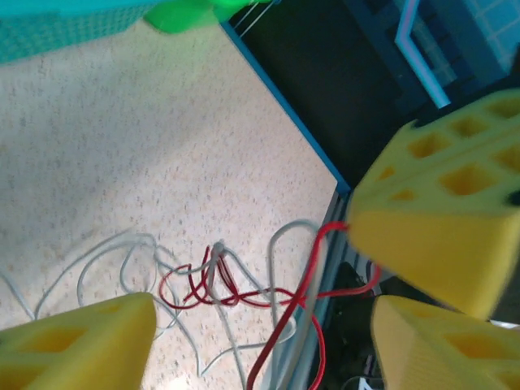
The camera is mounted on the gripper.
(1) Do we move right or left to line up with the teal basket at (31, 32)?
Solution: left
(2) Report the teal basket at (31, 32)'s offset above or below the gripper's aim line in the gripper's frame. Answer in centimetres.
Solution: 7 cm up
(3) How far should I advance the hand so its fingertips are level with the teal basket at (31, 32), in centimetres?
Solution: 17 cm
